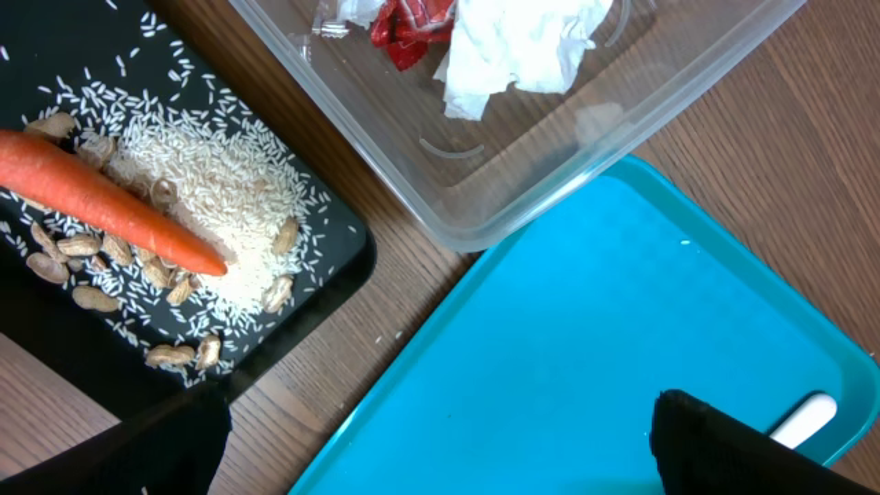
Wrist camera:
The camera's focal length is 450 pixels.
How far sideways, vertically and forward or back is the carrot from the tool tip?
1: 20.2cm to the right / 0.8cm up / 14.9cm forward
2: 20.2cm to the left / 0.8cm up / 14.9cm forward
2
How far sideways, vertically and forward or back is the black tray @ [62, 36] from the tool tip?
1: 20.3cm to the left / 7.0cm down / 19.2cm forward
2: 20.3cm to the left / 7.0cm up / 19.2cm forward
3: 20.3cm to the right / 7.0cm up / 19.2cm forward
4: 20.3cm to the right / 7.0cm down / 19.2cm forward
2
